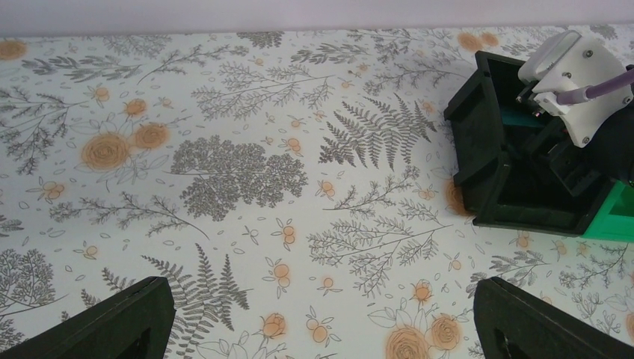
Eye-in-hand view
- Find the distance between the surface at (253, 40) and the surface at (440, 335). Give it in centimeters.
- 37.9 cm
- Is the surface at (505, 84) set back farther from the camera than the surface at (368, 233)? (Y/N)
- Y
- Pick the farther one: the surface at (380, 241) or the surface at (576, 85).
- the surface at (380, 241)
- Quick one: the surface at (440, 335) or the surface at (253, 40), which is farther out from the camera?
- the surface at (253, 40)
- Let me know the depth of the surface at (184, 292). Give it in centimeters.
- 26.1 cm
- Please estimate how far the surface at (576, 85) lies from the surface at (380, 241). Give it in centimeters.
- 20.0 cm
- I'm wondering how far the surface at (368, 233) is from the surface at (505, 84). Give it in centimeters.
- 24.6 cm
